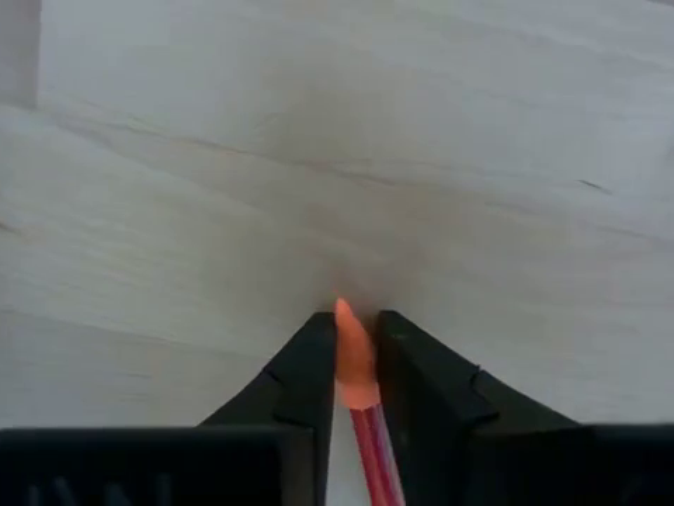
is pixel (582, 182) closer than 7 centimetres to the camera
no
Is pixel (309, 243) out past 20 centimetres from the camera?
no
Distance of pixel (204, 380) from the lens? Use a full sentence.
In camera coordinates, pixel (204, 380) has a depth of 11 centimetres.
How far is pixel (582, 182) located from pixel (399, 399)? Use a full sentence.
A string stretched from pixel (582, 182) to pixel (399, 399) would measure 6 centimetres.
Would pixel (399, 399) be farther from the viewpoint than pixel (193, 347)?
no
